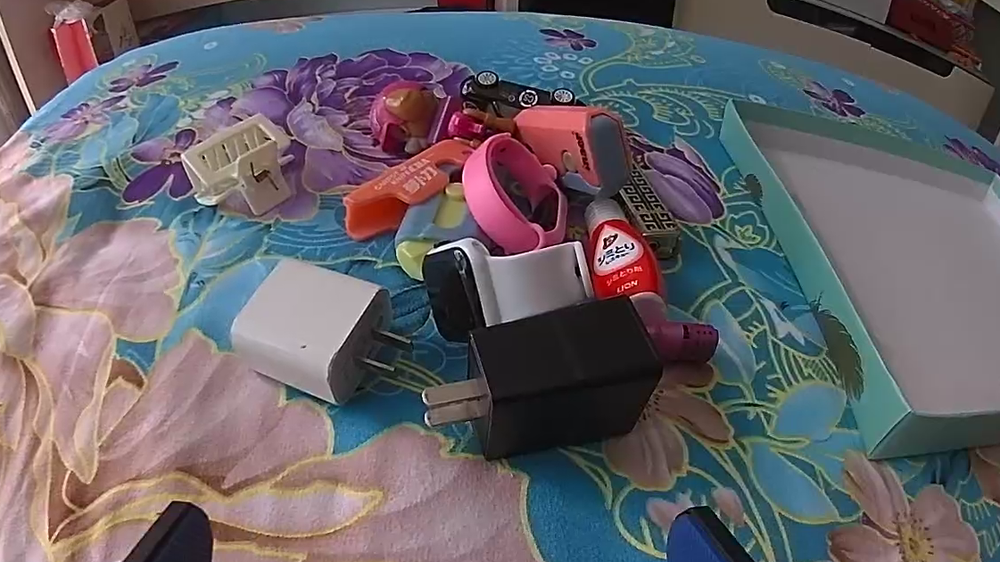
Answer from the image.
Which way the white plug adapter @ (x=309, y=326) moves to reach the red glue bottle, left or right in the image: right.
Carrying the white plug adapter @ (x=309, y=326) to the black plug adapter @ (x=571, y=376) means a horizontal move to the right in the frame.
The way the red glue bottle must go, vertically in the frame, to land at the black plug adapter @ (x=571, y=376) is down.
